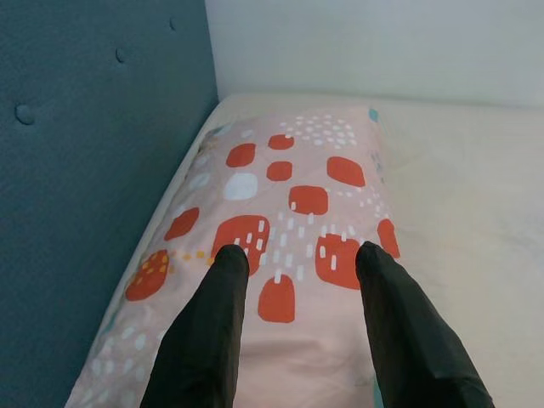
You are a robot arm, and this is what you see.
What depth does the camera see the pillow at (297, 195) at?
Answer: About 44.4 cm
What's the z-distance of the point at (490, 337) from the camera?
Answer: About 45.4 cm
Is the camera closer to the point at (41, 41) than to the point at (285, 115)? Return a boolean.
Answer: True
Given the point at (150, 32) and the point at (371, 15), return the one farther from the camera.
Answer: The point at (371, 15)
